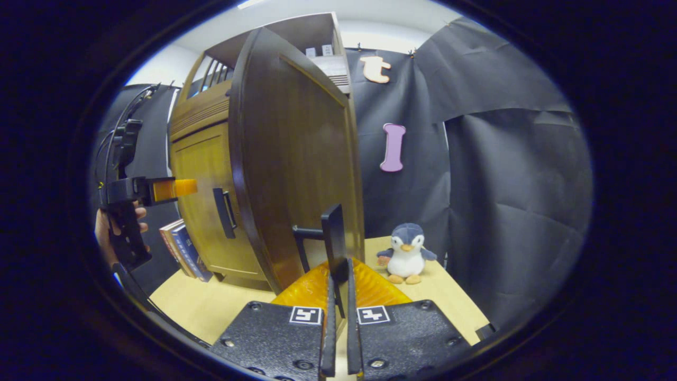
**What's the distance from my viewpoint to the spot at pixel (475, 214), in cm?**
Its depth is about 58.8 cm.

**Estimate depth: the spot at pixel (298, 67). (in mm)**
Looks like 136 mm.

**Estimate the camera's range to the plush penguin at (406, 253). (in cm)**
Roughly 45.3 cm from the viewpoint.

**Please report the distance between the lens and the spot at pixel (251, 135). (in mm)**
About 101 mm.

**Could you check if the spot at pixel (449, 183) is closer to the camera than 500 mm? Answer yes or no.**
no

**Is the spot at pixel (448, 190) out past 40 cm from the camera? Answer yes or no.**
yes

